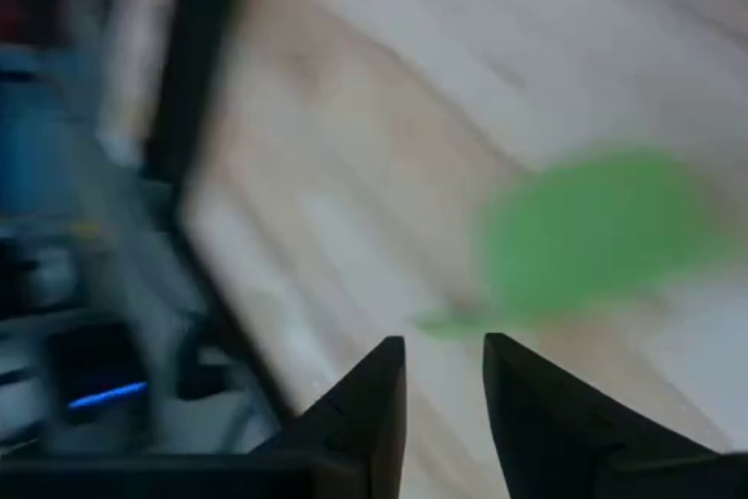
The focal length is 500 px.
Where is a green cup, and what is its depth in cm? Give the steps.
Position in the image: (599, 237)
Edges: (544, 170), (584, 311)
Span in the image = sqrt((584 - 544)^2 + (311 - 170)^2) = 147 px
Physical span ≈ 5.9 cm
Distance = focal length * physical span / span in the image = 500 * 5.9 / 147 = 20.1 cm
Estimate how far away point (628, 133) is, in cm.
17.7
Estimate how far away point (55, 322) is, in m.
2.96
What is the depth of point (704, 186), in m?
0.16
